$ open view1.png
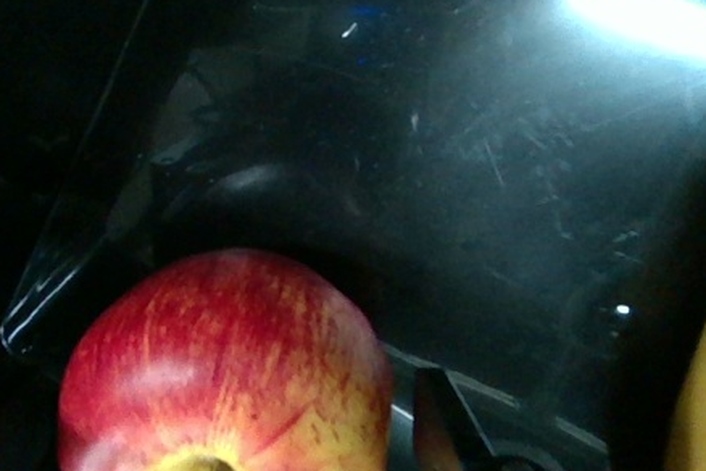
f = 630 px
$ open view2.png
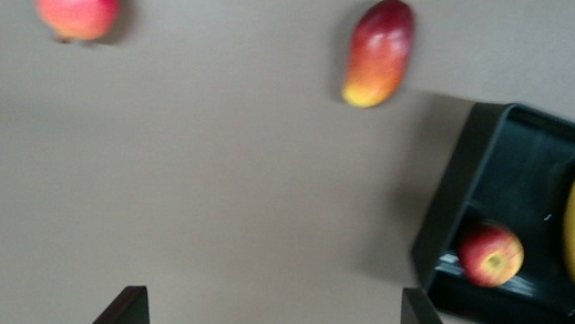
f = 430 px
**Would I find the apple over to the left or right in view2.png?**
right

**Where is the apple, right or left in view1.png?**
left

